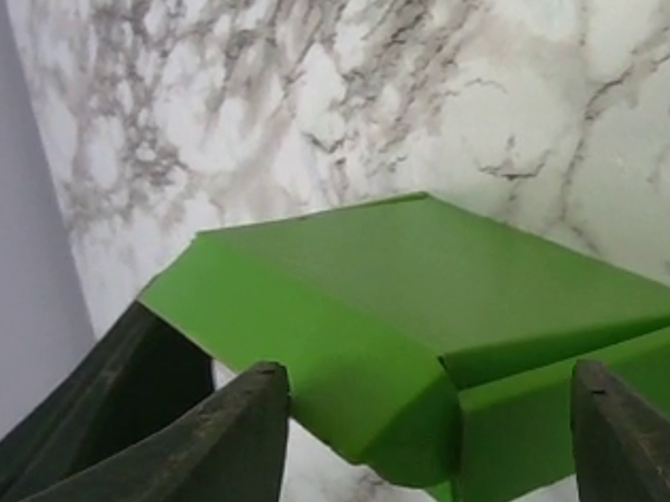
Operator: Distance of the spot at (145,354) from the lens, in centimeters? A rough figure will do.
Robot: 23 centimeters.
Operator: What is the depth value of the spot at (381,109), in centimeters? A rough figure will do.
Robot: 30 centimeters.
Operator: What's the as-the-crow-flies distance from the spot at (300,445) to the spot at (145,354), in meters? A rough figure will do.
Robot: 0.21 meters.
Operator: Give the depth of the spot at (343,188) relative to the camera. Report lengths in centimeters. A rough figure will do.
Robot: 33 centimeters.
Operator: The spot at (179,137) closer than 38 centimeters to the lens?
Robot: No.
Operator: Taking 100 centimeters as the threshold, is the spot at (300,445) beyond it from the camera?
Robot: No.
